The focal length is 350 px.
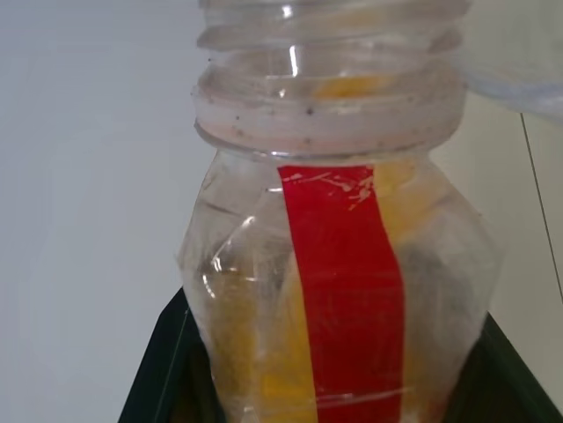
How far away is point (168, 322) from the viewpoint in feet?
0.226

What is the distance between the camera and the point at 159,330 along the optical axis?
6.8cm

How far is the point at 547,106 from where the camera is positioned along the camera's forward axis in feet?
0.697

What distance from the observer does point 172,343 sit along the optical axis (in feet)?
0.210

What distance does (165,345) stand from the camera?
64 millimetres

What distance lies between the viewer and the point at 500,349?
0.067 meters
